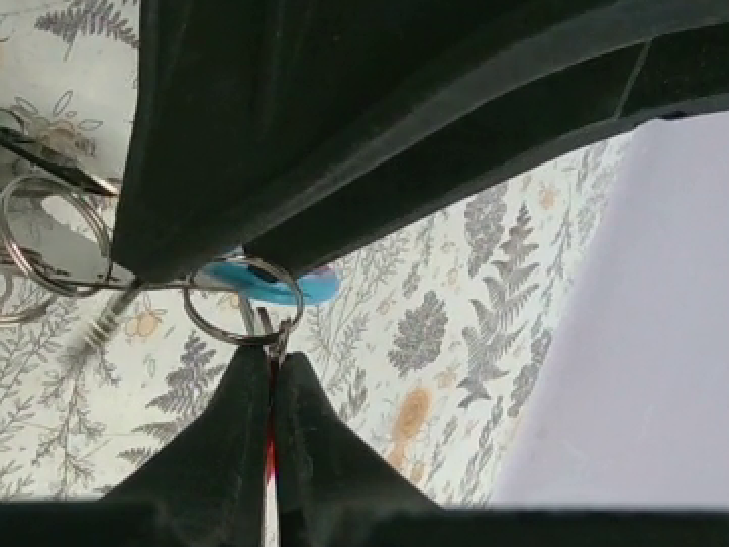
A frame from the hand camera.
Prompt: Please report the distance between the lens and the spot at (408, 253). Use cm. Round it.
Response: 48 centimetres

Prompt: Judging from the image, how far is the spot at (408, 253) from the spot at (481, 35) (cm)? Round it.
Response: 39 centimetres

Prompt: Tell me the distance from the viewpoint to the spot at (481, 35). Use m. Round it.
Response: 0.09 metres

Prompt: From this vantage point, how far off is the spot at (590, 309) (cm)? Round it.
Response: 71 centimetres

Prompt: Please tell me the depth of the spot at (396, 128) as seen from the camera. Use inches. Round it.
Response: 4 inches

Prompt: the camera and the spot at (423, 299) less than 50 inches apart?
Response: Yep

